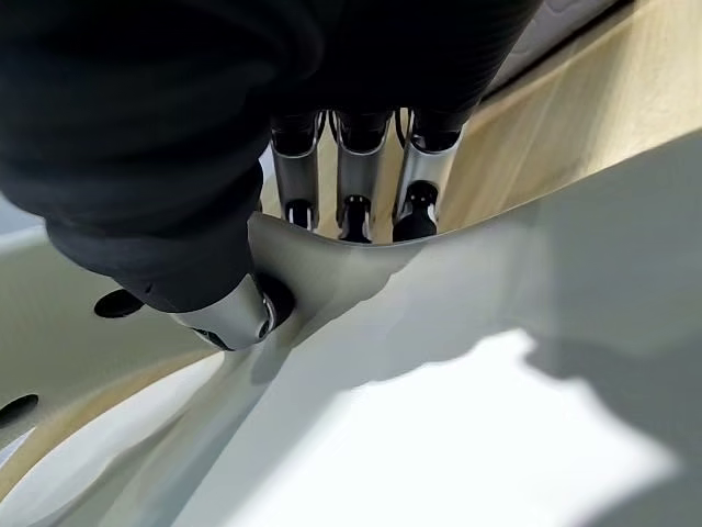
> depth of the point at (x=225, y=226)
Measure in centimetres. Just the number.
6.9
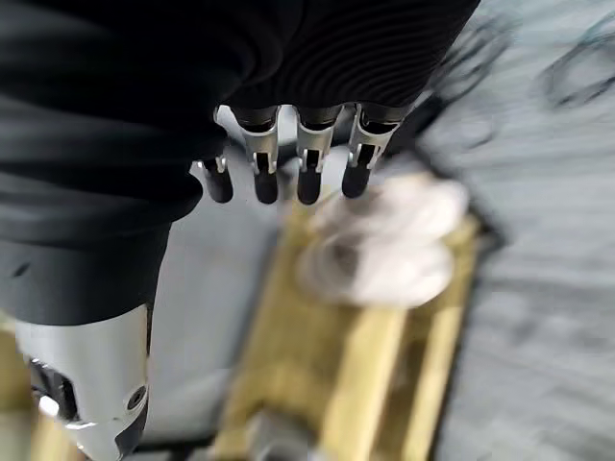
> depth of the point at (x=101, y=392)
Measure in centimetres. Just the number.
6.9
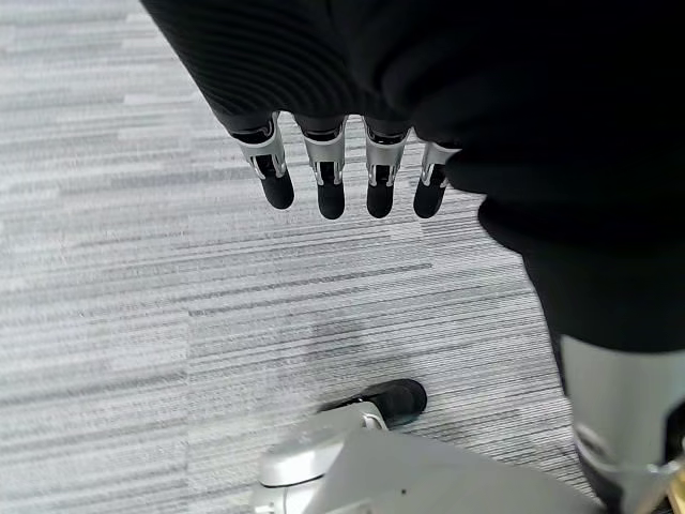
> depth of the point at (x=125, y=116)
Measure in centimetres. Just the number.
67.5
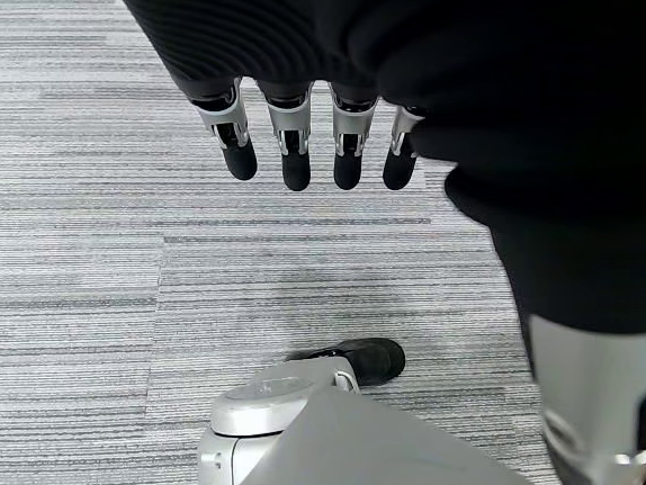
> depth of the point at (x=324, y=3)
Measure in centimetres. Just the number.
5.9
